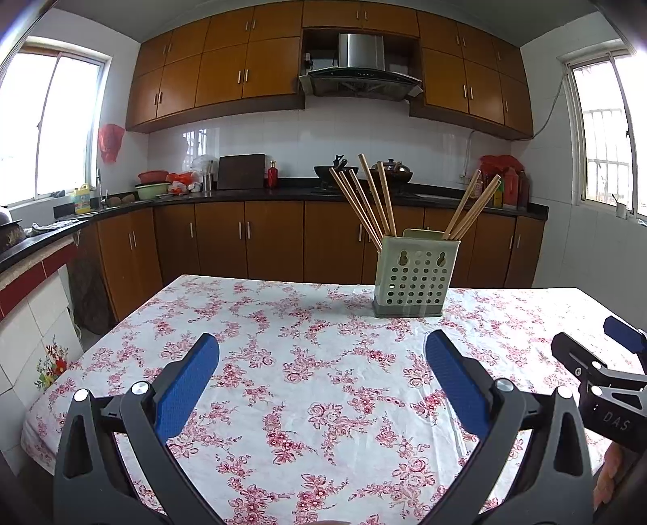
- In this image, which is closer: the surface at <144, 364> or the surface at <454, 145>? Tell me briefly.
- The surface at <144, 364> is in front.
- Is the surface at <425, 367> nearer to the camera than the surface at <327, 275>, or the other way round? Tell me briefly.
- The surface at <425, 367> is nearer the lens.
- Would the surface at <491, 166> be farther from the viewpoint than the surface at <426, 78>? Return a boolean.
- True
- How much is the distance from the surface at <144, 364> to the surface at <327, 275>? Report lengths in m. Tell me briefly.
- My estimate is 1.38 m.
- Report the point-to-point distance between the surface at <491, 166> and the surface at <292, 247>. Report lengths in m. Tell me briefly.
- Best guess: 1.80 m.
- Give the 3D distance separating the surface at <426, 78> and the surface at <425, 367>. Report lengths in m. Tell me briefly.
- Around 1.90 m, point to point.
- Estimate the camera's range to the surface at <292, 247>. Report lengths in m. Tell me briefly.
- Approximately 1.55 m.
